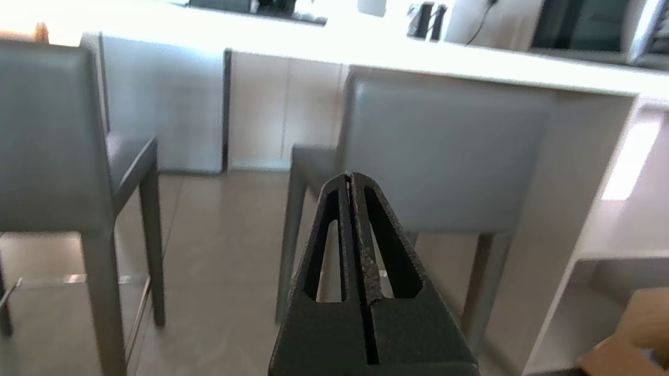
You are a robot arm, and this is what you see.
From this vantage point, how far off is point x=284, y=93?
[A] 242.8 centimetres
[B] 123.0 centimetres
A
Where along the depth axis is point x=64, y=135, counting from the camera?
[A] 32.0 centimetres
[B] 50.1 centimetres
B
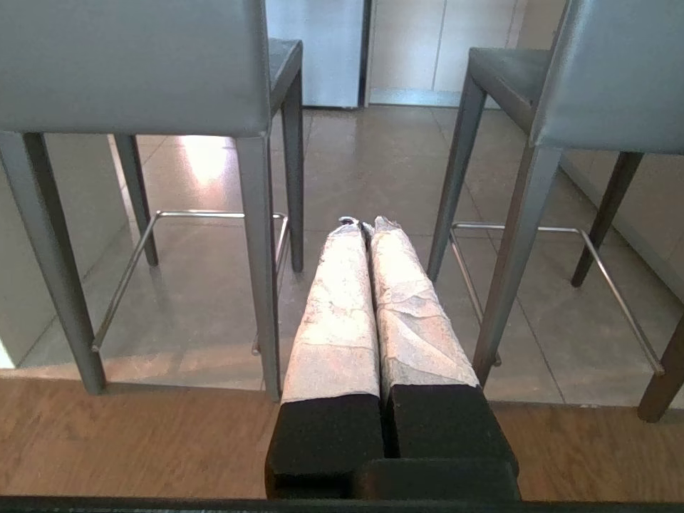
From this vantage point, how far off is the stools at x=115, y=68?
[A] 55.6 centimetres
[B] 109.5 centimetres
A
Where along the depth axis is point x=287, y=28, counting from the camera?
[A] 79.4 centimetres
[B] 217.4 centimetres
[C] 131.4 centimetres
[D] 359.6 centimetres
B
